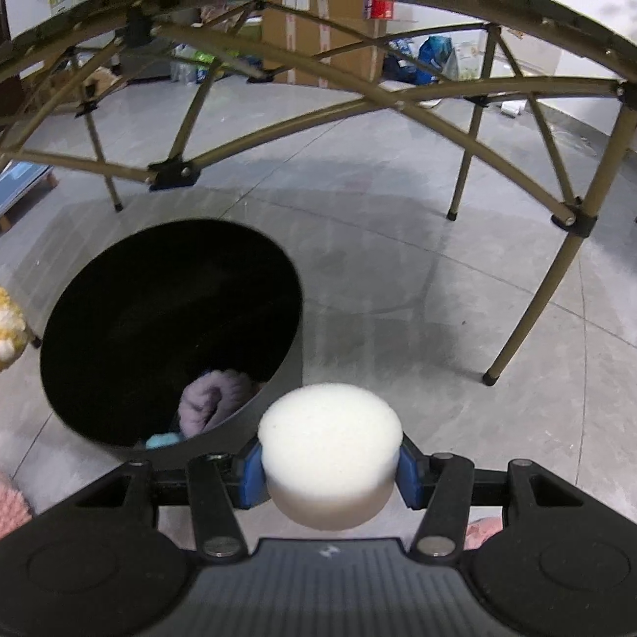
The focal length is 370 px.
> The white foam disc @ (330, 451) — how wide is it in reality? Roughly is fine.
approx. 2 inches
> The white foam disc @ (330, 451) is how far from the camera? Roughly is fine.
approx. 4 inches
